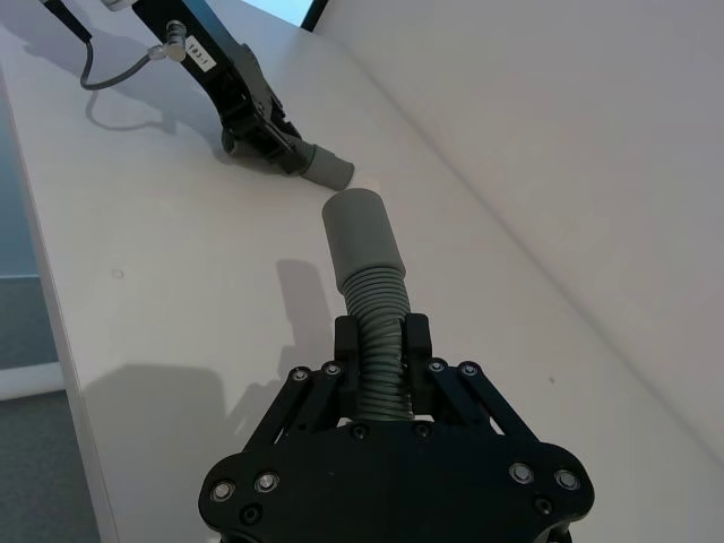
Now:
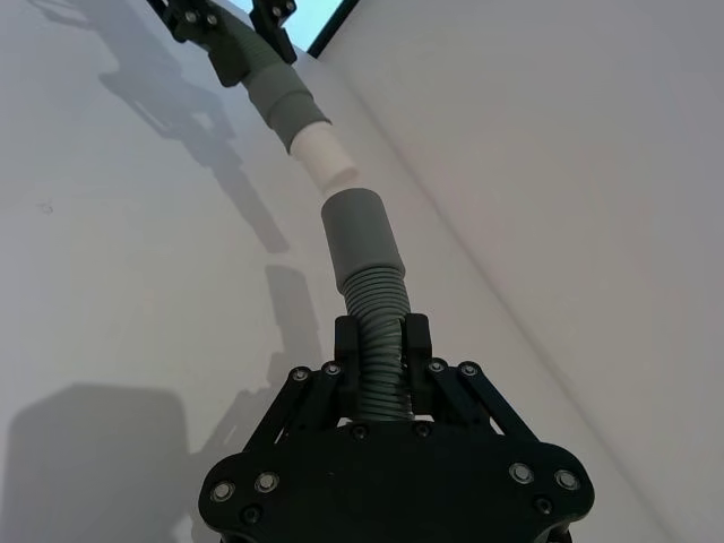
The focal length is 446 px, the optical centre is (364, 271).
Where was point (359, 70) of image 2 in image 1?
[354, 35]
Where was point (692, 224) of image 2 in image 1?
out of view
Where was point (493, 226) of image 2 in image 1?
[515, 182]
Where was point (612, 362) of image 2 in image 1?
[651, 306]
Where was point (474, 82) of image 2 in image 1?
[478, 32]
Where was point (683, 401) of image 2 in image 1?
out of view
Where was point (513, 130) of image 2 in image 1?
[524, 80]
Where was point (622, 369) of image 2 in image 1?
[662, 311]
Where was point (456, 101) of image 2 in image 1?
[461, 55]
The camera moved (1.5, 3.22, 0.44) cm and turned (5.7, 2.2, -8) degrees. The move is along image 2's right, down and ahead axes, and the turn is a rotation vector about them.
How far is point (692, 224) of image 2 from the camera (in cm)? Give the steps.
Match in image 1: out of view, so can't triangulate
Depth ≈ 49.6 cm
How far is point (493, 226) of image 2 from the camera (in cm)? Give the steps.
Match in image 1: (515, 182)
Lens distortion: small
With the camera's turn undone = (515, 182) rotated by (-5.7, -2.2, 8) degrees = (502, 248)
Disparity in y = 248 − 226 = 22 px
Pixels from centre = 248 − 271 = -23 px
Depth = (focal length × move down − pixels from centre × move ahead) ÷ disparity = (446 × 3.22 − (-23) × 0.44) ÷ 22 = (1436.12 − (-10.12)) ÷ 22 = 1446.24 ÷ 22 = 65.7 cm
